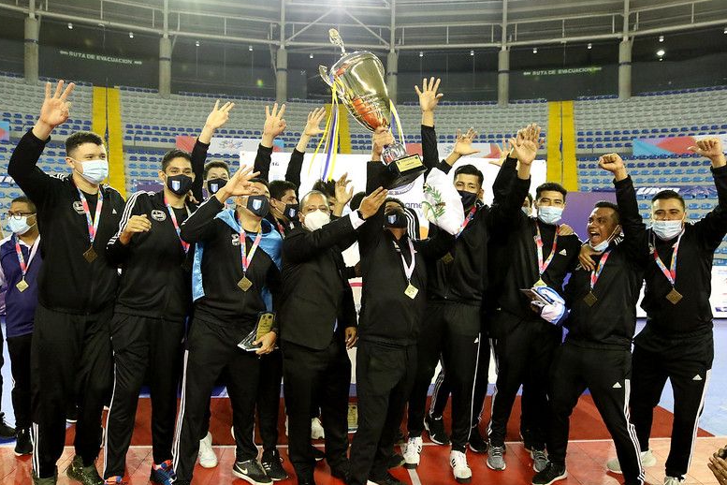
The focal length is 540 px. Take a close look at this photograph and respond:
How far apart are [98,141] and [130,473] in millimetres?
2206

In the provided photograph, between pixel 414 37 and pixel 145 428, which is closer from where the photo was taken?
pixel 145 428

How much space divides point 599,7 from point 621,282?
64.5ft

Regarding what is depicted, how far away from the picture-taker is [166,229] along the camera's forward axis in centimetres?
324

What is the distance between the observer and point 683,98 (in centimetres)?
1854

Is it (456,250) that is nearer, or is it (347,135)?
(456,250)

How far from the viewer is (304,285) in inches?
126

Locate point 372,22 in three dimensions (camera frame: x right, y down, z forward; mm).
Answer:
(367, -8563, 20850)

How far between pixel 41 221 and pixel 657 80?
21852 mm

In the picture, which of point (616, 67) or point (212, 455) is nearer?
point (212, 455)

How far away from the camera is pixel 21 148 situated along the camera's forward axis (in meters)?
2.81

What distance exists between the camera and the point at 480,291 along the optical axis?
3.68 metres

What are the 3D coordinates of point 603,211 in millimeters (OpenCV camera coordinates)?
(1576, -205, 3503)

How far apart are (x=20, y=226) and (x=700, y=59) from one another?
22230 millimetres

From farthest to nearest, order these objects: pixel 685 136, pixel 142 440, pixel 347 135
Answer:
pixel 347 135 → pixel 685 136 → pixel 142 440

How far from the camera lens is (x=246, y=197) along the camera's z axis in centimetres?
334

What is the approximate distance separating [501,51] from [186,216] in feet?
63.1

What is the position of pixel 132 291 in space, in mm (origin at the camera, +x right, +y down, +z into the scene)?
(-1355, 288, 3154)

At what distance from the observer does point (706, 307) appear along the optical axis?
11.2ft

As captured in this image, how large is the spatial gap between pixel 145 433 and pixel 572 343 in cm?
338

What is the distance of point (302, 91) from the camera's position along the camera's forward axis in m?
21.2

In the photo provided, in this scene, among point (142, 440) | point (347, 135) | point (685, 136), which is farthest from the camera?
point (347, 135)

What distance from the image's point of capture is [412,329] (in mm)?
3144
